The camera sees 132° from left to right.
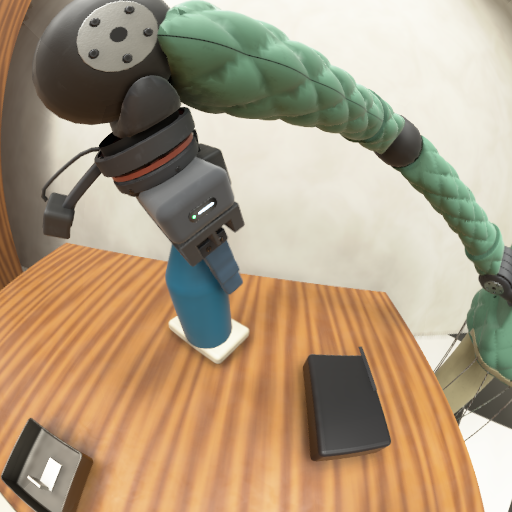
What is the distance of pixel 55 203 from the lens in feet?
0.342

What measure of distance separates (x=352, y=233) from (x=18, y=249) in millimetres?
3303

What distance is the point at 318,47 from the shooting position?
0.770m

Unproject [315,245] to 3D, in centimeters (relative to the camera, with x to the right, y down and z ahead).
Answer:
(35.6, -6.3, 129.2)

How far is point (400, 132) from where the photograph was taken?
304 millimetres

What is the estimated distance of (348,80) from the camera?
15.9 cm

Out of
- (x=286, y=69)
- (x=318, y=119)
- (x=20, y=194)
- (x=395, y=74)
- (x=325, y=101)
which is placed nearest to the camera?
(x=286, y=69)

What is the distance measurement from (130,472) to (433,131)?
183.2 cm

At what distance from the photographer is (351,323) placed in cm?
59.0

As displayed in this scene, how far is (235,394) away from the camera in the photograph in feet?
1.198

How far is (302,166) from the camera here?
1092 mm

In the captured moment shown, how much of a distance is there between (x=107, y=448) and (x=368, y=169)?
4.798 feet

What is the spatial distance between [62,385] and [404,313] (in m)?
2.053

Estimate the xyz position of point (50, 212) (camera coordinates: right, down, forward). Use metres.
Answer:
(-0.135, -0.029, 0.099)

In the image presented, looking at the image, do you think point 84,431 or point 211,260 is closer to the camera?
point 211,260

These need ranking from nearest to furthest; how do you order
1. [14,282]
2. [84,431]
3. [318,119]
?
1. [318,119]
2. [84,431]
3. [14,282]

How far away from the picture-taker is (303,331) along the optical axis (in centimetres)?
54.6

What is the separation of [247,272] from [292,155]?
0.755 metres

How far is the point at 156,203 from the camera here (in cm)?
10.7

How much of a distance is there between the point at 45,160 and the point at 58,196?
1945 mm

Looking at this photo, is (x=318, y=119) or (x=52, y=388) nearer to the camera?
(x=318, y=119)

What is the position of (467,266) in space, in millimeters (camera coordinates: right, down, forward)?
(1809, 90, 1279)

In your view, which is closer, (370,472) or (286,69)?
(286,69)
